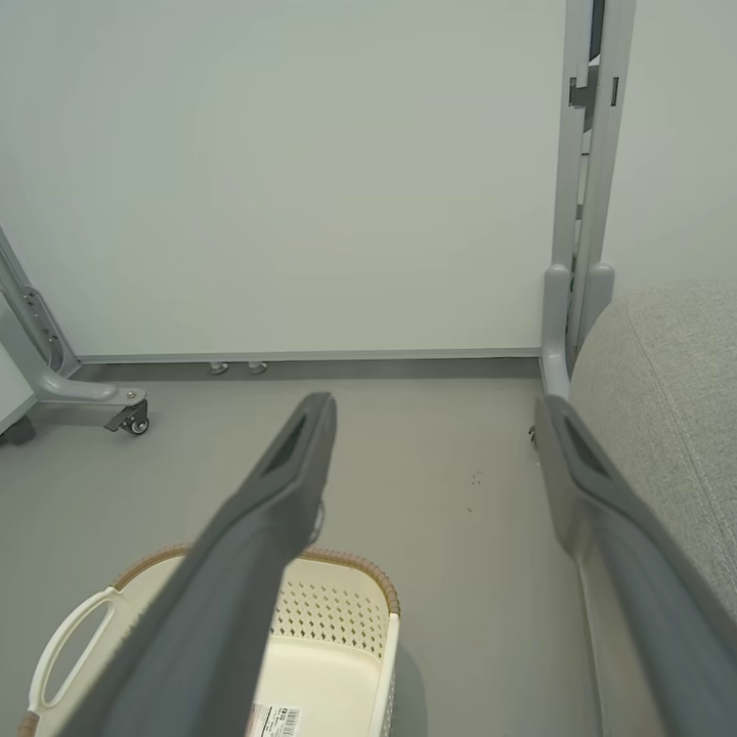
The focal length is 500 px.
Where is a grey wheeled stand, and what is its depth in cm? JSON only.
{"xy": [59, 390], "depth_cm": 88.7}
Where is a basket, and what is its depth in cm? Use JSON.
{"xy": [328, 661], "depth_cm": 54.5}
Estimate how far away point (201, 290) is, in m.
0.895
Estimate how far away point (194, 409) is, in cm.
96.5
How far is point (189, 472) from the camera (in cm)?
82.5
